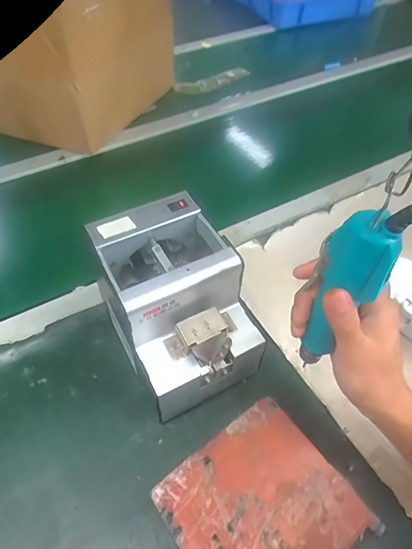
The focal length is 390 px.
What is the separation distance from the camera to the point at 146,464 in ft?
1.32

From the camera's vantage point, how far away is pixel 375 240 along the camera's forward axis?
264 mm

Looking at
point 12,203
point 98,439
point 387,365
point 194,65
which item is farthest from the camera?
point 194,65

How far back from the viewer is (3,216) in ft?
2.43

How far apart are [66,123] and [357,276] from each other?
2.090 feet

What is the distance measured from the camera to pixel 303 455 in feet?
1.24

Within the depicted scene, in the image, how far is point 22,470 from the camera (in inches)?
15.60

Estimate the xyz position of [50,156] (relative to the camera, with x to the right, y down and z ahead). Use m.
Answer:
(-0.306, -0.232, 0.748)

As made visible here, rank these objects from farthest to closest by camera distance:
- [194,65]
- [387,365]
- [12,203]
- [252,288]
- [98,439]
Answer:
[194,65]
[12,203]
[252,288]
[98,439]
[387,365]

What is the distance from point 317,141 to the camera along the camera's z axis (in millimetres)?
1061

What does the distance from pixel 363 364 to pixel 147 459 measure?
0.23 meters

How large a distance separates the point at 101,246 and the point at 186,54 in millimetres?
929

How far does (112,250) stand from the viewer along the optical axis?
41.2 cm

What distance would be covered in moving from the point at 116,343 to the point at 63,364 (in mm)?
66

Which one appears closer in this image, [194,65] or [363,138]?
[363,138]

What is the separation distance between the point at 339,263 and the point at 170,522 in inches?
10.01

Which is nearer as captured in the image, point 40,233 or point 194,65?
point 40,233

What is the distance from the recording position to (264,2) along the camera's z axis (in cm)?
125.2

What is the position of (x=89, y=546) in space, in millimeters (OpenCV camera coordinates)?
(-105, 243, 364)

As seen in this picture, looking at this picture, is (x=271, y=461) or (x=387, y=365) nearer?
(x=387, y=365)

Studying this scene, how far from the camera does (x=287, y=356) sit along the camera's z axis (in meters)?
0.48

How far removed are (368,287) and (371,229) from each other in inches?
2.03

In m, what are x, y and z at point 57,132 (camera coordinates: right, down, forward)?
(-0.294, -0.281, 0.751)
